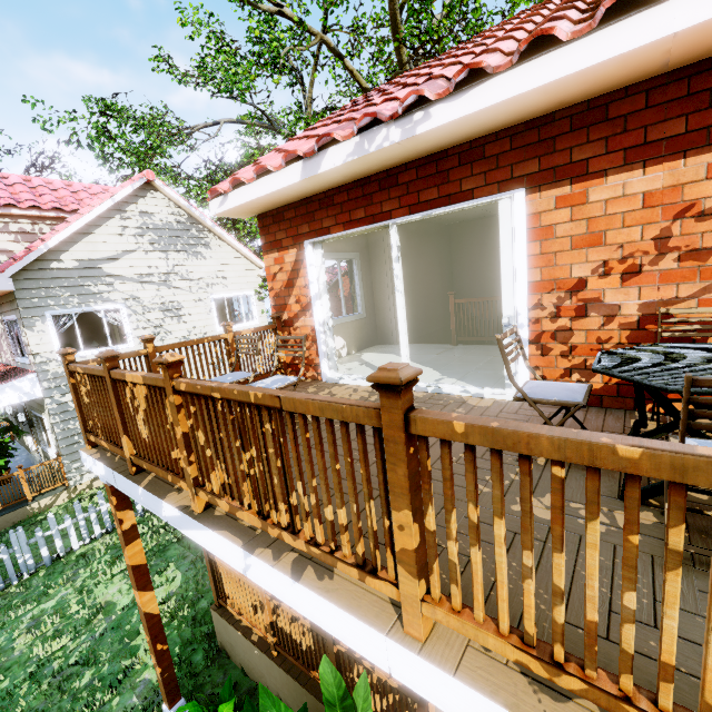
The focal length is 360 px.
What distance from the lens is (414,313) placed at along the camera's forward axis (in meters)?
8.72

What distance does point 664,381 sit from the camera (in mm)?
1827

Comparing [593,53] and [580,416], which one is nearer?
[593,53]

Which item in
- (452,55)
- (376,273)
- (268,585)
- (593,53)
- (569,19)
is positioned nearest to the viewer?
(268,585)

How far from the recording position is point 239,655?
502 centimetres

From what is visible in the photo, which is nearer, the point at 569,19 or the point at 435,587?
the point at 435,587

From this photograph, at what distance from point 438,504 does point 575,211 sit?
2830mm

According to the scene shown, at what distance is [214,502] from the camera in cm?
228

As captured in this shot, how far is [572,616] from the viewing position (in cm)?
143

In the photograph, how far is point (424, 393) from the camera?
4.45 m

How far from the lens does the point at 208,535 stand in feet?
7.52

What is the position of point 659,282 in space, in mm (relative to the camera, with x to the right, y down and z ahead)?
(2523, -616, 2963)

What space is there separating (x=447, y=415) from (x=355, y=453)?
202 centimetres

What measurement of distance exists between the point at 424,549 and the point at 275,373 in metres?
4.76

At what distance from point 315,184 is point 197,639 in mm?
6951

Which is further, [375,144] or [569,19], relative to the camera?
[375,144]

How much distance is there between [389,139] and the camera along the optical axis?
345 centimetres

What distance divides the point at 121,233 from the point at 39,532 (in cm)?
852

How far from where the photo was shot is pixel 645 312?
3059 millimetres

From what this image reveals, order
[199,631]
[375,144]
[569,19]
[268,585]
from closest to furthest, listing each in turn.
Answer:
[268,585]
[569,19]
[375,144]
[199,631]

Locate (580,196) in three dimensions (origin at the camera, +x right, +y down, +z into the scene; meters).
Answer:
(1.99, -1.42, 3.16)

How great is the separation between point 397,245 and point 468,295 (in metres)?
6.54

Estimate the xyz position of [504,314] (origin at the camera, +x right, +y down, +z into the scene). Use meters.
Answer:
(1.56, -0.44, 3.75)
